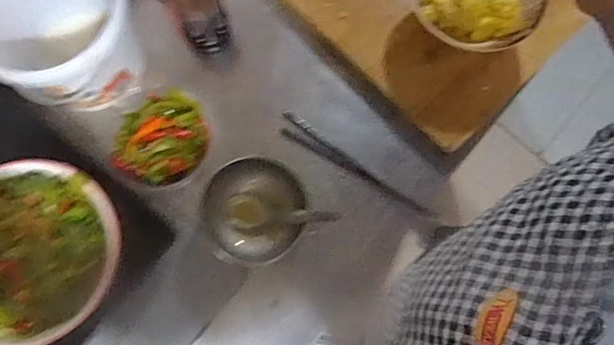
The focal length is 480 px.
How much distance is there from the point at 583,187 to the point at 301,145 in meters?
0.415

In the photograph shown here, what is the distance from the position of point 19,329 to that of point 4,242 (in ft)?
0.301

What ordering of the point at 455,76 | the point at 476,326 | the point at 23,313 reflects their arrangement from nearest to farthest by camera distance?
the point at 476,326
the point at 23,313
the point at 455,76

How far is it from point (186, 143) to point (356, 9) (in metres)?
0.296

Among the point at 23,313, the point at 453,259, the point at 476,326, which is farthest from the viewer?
the point at 23,313

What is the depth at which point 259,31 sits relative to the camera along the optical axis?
2.200ft

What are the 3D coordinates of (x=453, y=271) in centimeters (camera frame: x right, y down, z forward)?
(9.7, 6.6, 32.1)

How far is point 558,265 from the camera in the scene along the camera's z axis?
0.834 feet

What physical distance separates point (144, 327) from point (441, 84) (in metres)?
0.482

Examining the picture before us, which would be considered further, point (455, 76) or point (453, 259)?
point (455, 76)

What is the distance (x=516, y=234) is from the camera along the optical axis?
0.969ft

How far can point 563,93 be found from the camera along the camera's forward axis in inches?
56.03

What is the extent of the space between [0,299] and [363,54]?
0.512 m

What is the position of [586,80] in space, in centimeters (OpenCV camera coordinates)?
(81.4, -26.8, 141.0)

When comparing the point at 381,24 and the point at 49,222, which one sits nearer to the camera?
the point at 49,222

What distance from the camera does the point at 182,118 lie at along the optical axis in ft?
2.011

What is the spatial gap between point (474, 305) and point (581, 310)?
62mm

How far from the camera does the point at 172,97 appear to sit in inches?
24.33

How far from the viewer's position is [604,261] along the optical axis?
230 mm

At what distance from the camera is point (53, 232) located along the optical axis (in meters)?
0.494

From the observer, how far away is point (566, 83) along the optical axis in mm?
1414

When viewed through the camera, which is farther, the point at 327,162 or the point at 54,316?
the point at 327,162

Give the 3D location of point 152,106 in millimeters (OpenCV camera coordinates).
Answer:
(-191, -82, 602)
